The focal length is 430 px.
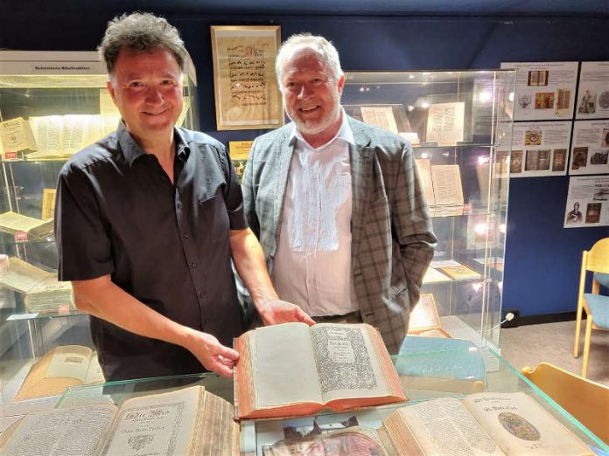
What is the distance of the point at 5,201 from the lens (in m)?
2.17

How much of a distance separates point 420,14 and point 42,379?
3318 mm

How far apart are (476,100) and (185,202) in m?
1.93

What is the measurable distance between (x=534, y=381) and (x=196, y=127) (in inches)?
91.5

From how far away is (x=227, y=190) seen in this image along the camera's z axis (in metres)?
1.58

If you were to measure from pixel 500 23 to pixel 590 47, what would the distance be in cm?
90

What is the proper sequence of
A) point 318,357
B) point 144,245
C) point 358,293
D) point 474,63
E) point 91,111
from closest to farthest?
point 318,357 → point 144,245 → point 358,293 → point 91,111 → point 474,63

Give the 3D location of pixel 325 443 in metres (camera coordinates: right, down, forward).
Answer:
(0.04, 0.42, 0.85)

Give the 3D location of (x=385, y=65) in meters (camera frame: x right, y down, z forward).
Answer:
(0.59, -1.20, 3.14)

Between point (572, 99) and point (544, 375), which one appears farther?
point (572, 99)

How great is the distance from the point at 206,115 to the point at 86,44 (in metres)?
0.85

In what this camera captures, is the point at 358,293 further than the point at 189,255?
Yes

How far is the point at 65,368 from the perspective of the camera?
7.58ft

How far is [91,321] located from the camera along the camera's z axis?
4.96 feet

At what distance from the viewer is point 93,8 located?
8.79ft

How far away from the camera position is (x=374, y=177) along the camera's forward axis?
1779 mm

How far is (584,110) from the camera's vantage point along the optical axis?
3682 millimetres

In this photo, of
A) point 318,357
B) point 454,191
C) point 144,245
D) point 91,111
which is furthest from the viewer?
point 454,191

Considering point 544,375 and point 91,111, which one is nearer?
point 544,375

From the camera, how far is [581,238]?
13.0ft

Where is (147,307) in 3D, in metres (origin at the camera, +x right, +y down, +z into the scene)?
(-0.47, 0.24, 1.28)

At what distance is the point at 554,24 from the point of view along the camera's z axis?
3.41m

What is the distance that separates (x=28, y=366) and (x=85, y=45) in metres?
1.99
